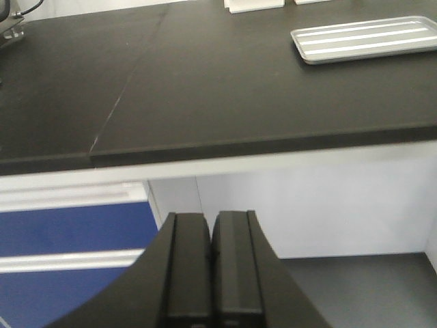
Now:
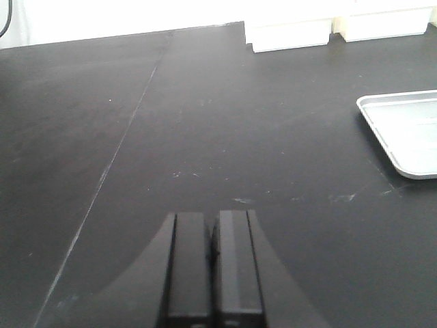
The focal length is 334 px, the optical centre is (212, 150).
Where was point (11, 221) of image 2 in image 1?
[76, 96]
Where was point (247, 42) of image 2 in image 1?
[226, 6]
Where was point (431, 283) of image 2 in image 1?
[307, 98]
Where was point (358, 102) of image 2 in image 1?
[291, 33]
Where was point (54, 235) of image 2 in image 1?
[104, 99]
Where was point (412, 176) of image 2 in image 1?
[312, 62]
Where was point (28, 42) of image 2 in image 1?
[55, 15]
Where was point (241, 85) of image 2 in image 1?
[219, 31]
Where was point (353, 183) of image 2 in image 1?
[279, 69]
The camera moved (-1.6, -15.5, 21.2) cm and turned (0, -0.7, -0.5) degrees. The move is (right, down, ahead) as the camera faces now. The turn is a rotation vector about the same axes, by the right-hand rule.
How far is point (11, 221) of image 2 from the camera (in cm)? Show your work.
In image 1: (76, 96)
Lens distortion: small
Corrected for the turn = (76, 96) rotated by (0, 0.7, 0.5) degrees = (81, 95)
Parallax in y = 95 - 221 = -126 px
Pixels from centre = 95 - 150 = -55 px
Depth = (focal length * move down - pixels from centre * move ahead) / parallax = (334 * (-15.5) - (-55) * 21.2) / (-126) = (-5177 - (-1166)) / (-126) = -4011 / (-126) = 31.8 cm
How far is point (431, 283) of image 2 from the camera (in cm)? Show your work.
In image 1: (307, 98)
Lens distortion: small
Corrected for the turn = (307, 98) rotated by (0, 0.7, 0.5) degrees = (312, 99)
Parallax in y = 99 - 283 = -184 px
Pixels from centre = 99 - 150 = -51 px
Depth = (focal length * move down - pixels from centre * move ahead) / parallax = (334 * (-15.5) - (-51) * 21.2) / (-184) = (-5177 - (-1081.2)) / (-184) = -4095.8 / (-184) = 22.3 cm
